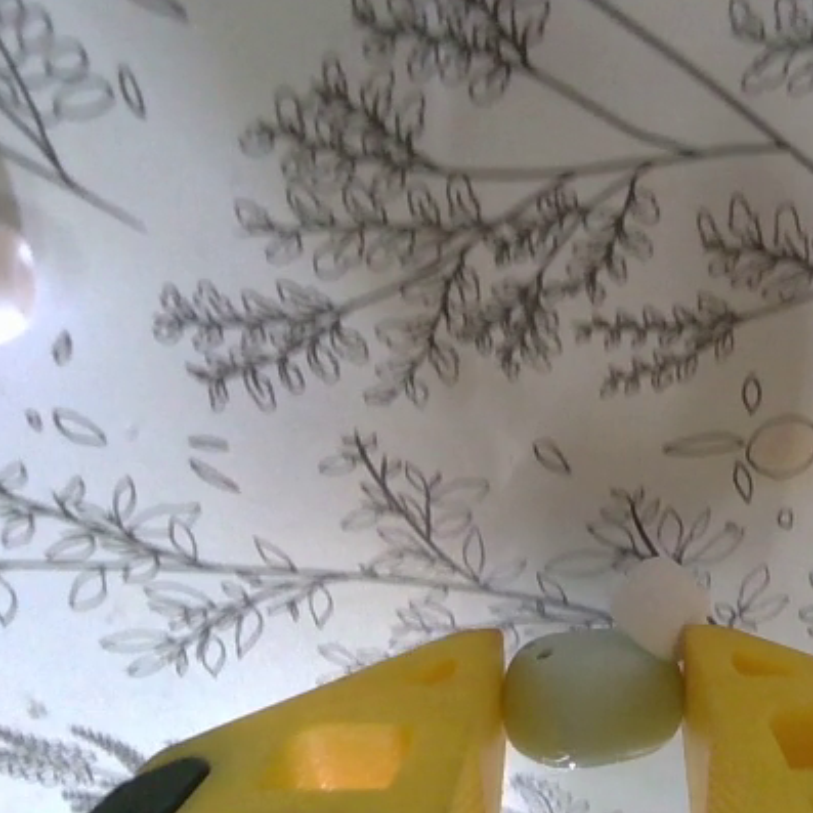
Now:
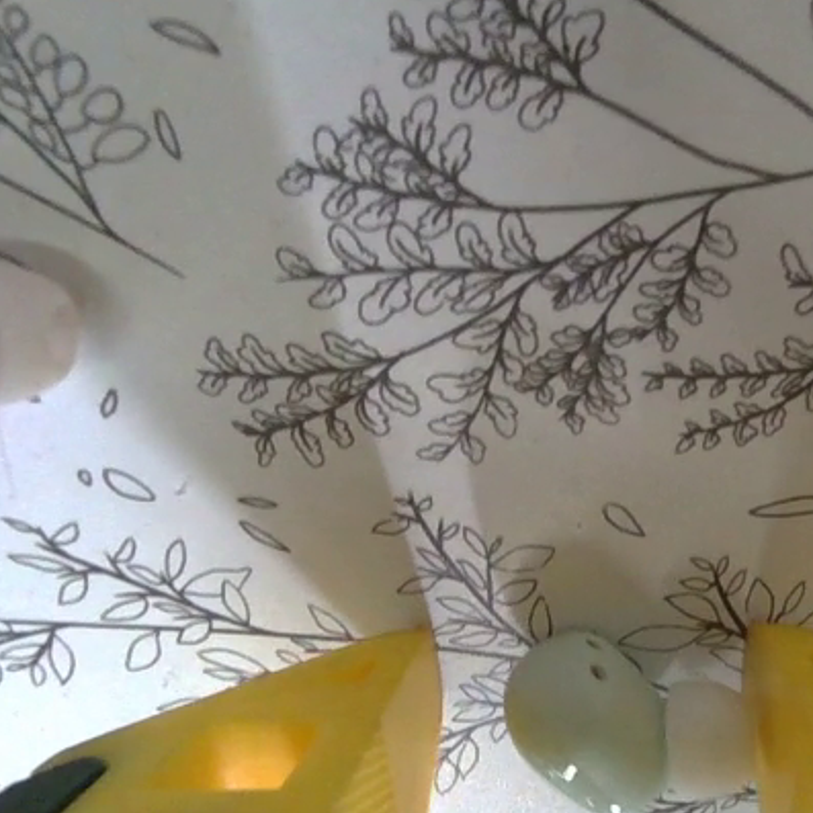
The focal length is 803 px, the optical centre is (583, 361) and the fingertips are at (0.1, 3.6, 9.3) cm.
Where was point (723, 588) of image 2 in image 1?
[639, 518]
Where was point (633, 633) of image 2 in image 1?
[558, 560]
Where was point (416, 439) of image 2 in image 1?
[364, 383]
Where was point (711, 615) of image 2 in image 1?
[627, 542]
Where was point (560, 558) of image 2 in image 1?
[493, 492]
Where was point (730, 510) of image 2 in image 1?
[646, 448]
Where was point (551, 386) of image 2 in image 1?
[491, 336]
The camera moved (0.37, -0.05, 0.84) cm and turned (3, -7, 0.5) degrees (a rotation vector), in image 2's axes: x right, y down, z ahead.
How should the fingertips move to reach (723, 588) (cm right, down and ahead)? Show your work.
In image 1: (639, 518)
Lens distortion: small
Corrected for the turn = (639, 518) rotated by (-3, 7, -0.5) degrees = (742, 564)
Disparity in y = 564 − 588 = -24 px
Pixels from centre = 564 − 361 = 203 px
Depth = (focal length × move down − pixels from centre × move ahead) ÷ disparity = (803 × (-0.05) − 203 × 0.84) ÷ (-24) = (-40.15 − 170.52) ÷ (-24) = -210.67 ÷ (-24) = 8.8 cm
Right of the camera = (x − centre x) × depth ÷ focal length = (723 − 583) × 8.8 ÷ 803 = 1.5 cm
Down from the camera = (y − centre y) × depth ÷ focal length = (588 − 361) × 8.8 ÷ 803 = 2.5 cm
Offset = (right, down, depth) − fingertips = (1.5, 2.5, 8.8) − (0.1, 3.6, 9.3) = (1.4, -1.1, -0.5) cm
Between the fingers? maybe
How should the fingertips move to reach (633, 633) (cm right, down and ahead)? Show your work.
In image 1: (558, 560)
Lens distortion: small
Corrected for the turn = (558, 560) rotated by (-3, 7, -0.5) degrees = (659, 606)
Disparity in y = 606 − 633 = -27 px
Pixels from centre = 606 − 361 = 245 px
Depth = (focal length × move down − pixels from centre × move ahead) ÷ disparity = (803 × (-0.05) − 245 × 0.84) ÷ (-27) = (-40.15 − 205.8) ÷ (-27) = -245.95 ÷ (-27) = 9.1 cm
Right of the camera = (x − centre x) × depth ÷ focal length = (633 − 583) × 9.1 ÷ 803 = 0.6 cm
Down from the camera = (y − centre y) × depth ÷ focal length = (633 − 361) × 9.1 ÷ 803 = 3.1 cm
Offset = (right, down, depth) − fingertips = (0.6, 3.1, 9.1) − (0.1, 3.6, 9.3) = (0.5, -0.5, -0.2) cm
Between the fingers? yes
